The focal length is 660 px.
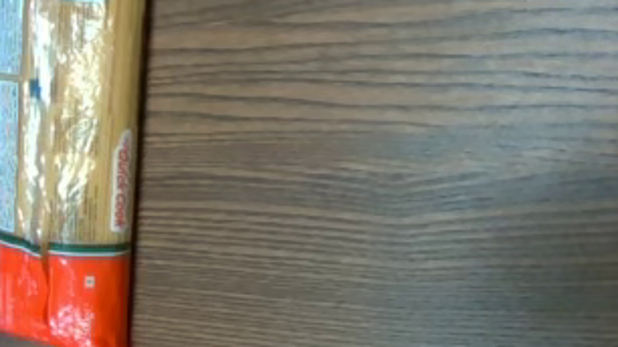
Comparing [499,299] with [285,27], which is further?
[285,27]

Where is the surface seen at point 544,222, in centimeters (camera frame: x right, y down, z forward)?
(9.8, 2.1, 26.9)

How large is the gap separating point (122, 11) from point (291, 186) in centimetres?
11.6

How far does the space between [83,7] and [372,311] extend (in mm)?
196

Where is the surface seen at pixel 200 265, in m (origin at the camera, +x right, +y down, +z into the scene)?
(-0.054, 0.047, 0.332)

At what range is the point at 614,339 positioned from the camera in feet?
0.855

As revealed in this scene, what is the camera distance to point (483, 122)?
27.6 centimetres

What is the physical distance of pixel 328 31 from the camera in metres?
0.300

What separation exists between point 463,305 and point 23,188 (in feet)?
0.718

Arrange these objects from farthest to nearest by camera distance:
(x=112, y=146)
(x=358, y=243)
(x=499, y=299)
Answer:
(x=112, y=146) → (x=358, y=243) → (x=499, y=299)

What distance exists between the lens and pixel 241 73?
1.042 feet

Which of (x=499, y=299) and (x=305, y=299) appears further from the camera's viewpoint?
(x=305, y=299)

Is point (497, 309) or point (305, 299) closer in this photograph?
point (497, 309)

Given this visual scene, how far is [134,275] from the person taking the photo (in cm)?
34.8

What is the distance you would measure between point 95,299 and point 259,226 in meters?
0.090

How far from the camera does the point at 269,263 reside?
317mm

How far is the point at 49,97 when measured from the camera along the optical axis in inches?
12.58

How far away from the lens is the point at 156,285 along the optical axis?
343mm

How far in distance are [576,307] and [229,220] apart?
16.5 cm

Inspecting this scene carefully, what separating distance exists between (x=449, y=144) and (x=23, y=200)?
0.208m

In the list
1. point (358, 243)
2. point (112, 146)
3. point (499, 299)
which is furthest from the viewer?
point (112, 146)

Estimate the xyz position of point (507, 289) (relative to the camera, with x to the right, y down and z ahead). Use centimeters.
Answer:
(8.5, 5.0, 27.6)

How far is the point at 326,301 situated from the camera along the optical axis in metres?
0.308
